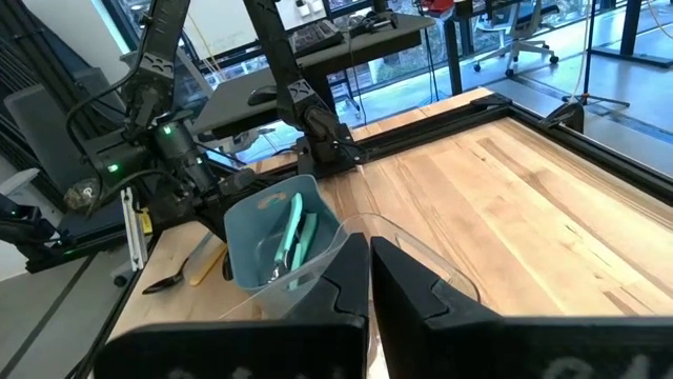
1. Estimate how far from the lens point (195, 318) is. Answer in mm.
approx. 452 millimetres
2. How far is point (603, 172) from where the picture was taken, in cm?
approx. 46.3 centimetres
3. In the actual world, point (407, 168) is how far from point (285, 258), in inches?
approx. 11.0 inches
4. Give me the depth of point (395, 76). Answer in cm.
approx. 351.1 centimetres
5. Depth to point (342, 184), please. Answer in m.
approx. 0.631 metres
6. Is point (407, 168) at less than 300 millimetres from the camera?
no
